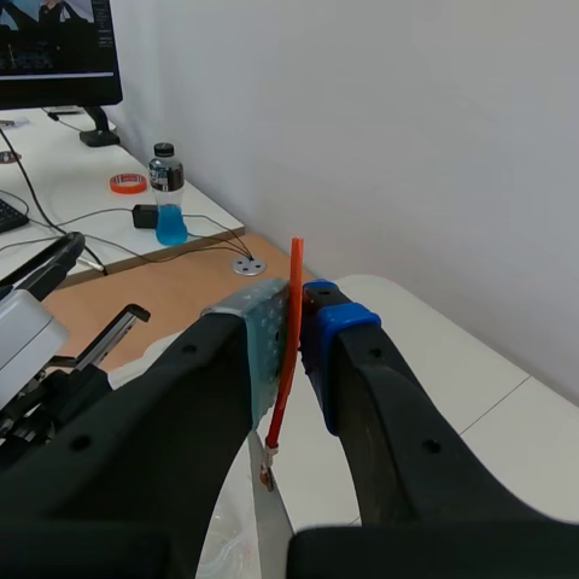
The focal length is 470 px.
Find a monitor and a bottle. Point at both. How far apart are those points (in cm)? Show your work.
Monitor: at (19, 53), depth ≈ 110.6 cm
Bottle: at (168, 175), depth ≈ 96.8 cm
Offset in the image plane ≈ 52.2 cm
Depth offset = 110.6 − 96.8 = 13.8 cm
Straight-line distance = √(offset in the image plane² + depth offset²) = √(52.2² + 13.8²) = 54.0 cm
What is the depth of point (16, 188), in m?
1.18
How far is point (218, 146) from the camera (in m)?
1.16
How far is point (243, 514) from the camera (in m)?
0.39
